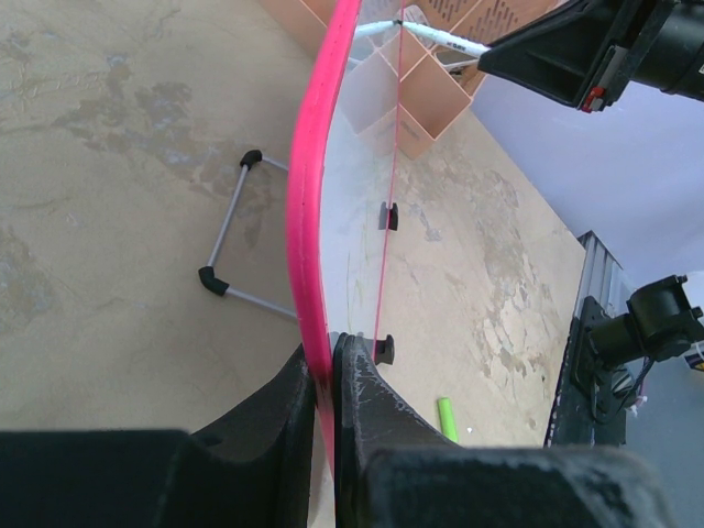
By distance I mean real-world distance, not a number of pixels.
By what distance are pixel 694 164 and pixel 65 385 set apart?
2.955ft

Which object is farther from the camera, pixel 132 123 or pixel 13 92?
pixel 132 123

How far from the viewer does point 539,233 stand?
0.764m

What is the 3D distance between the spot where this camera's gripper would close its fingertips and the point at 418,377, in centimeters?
31.8

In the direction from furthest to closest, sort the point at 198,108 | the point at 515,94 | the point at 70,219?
1. the point at 515,94
2. the point at 198,108
3. the point at 70,219

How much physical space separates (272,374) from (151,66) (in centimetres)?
29.4

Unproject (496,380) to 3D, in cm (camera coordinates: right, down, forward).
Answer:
(16.0, 12.8, 51.8)

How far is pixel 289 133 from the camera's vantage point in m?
0.498

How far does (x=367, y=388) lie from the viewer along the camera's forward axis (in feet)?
0.334

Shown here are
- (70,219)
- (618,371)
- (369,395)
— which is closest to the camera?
(369,395)

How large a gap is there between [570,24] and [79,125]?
0.363 m

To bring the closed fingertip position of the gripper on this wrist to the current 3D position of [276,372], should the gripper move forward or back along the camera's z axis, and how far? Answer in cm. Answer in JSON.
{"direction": "forward", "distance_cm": 21.0}

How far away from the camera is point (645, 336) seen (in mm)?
588

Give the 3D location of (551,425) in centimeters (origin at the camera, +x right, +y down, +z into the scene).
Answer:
(23.1, 18.7, 53.9)

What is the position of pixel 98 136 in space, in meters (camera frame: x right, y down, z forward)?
(-0.192, -0.096, 0.359)

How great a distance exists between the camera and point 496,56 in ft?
1.196

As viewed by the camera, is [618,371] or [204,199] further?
[618,371]

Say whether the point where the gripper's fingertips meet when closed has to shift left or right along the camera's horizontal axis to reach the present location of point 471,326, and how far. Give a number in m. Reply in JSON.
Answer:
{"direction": "right", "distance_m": 0.141}

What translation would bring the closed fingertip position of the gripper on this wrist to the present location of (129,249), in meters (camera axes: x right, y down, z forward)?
(-0.151, -0.037, 0.185)

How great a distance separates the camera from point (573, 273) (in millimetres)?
774

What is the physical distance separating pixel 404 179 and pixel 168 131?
0.950 ft

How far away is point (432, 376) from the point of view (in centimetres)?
45.9

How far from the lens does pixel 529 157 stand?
0.871 metres

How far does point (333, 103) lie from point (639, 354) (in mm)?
663

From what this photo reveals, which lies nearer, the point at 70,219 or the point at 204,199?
the point at 70,219

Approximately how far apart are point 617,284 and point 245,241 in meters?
0.733

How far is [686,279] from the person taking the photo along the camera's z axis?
1.877 feet
